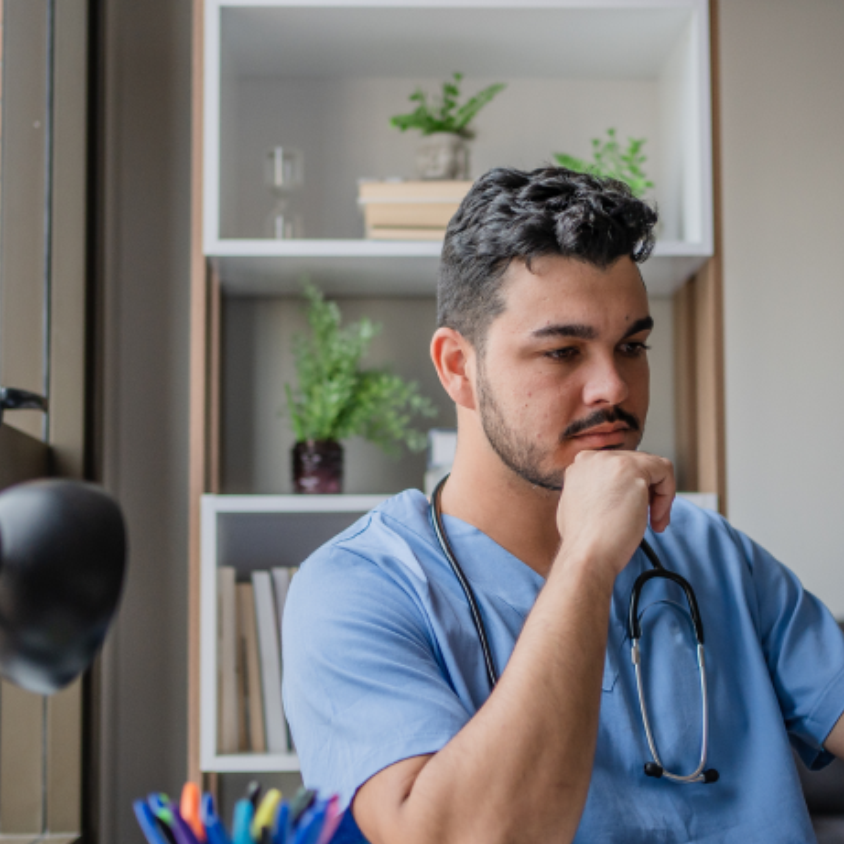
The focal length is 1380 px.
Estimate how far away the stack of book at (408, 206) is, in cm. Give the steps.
Opposite edges: (358, 187), (470, 189)
Real size ≈ 20.6 cm
Apparent size = √((470 - 358)² + (189 - 187)²) = 112 px
Distance from the camera = focal length × real size / apparent size = 1380 × 20.6 / 112 = 253.8 cm
